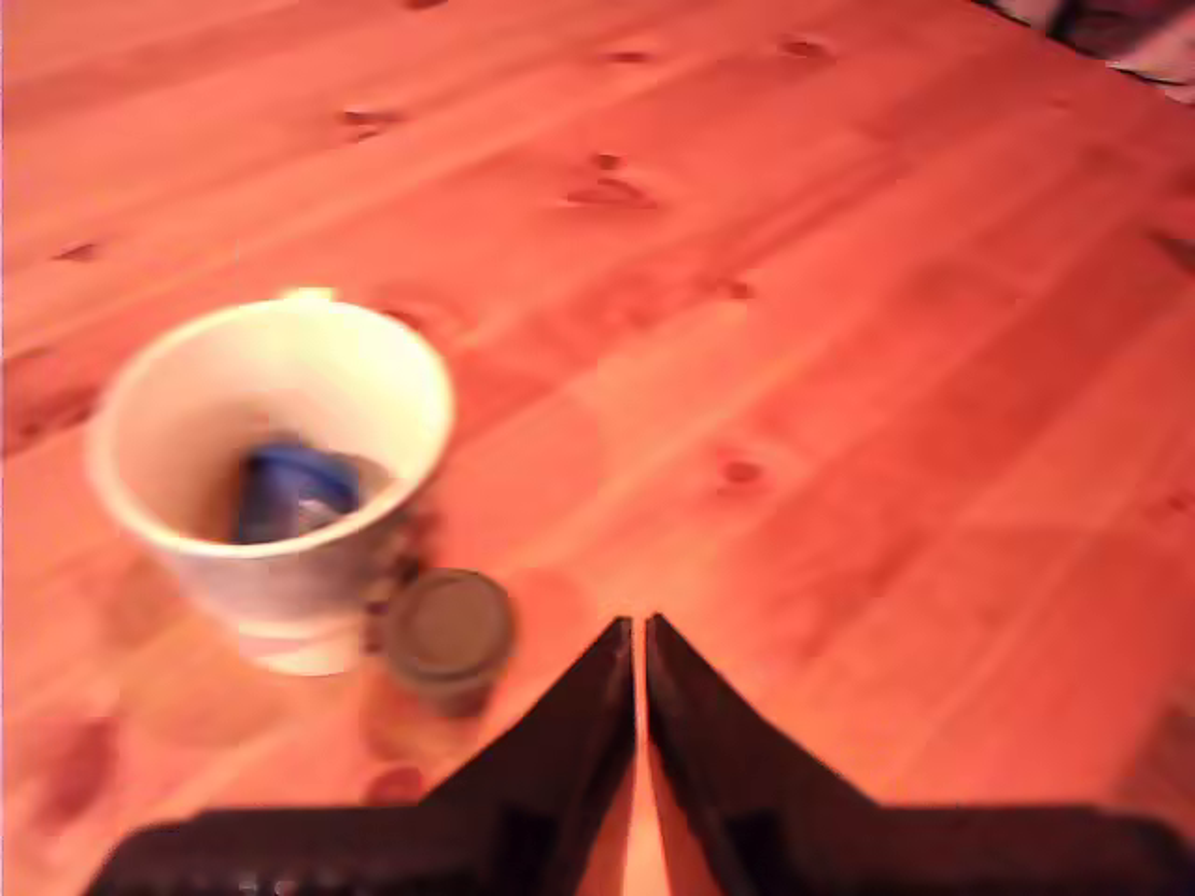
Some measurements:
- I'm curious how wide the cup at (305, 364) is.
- around 8.3 cm
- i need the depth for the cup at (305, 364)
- around 24.7 cm
